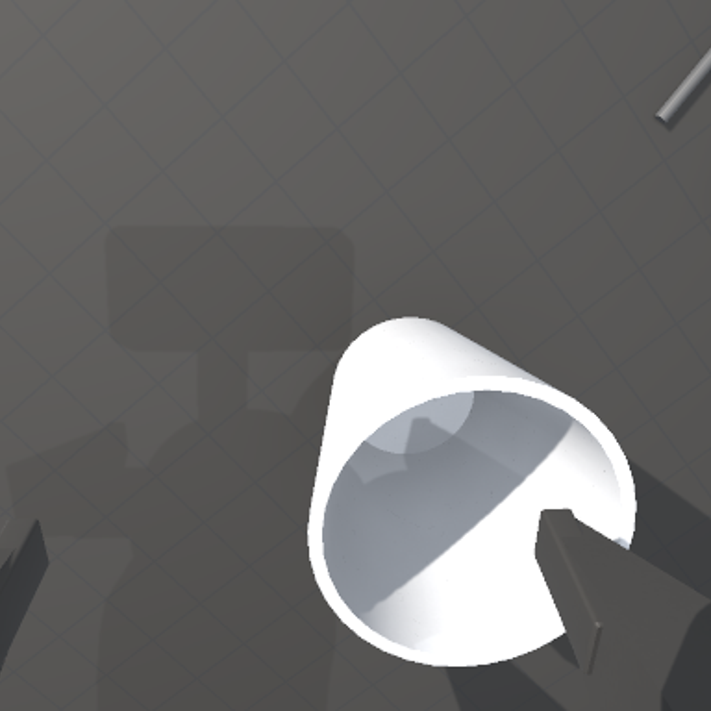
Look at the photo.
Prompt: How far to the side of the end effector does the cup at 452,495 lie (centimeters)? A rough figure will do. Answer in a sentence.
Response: The lateral move that lines the hand up with the cup at 452,495 is 5 cm to the right.

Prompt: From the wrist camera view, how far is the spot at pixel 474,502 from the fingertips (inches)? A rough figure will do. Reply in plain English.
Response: Straight-line range from the fingertips to the spot at pixel 474,502: 4 in.

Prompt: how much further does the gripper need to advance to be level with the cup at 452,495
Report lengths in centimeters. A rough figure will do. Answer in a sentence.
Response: The forward offset of the cup at 452,495 from the gripper's fingertips along the approach axis is 7 cm.

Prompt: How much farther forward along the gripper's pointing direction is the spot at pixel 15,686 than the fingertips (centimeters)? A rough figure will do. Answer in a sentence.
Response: The approach-axis offset between the TCP and the spot at pixel 15,686 is 8 cm.

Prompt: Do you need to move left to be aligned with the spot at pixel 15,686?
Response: yes

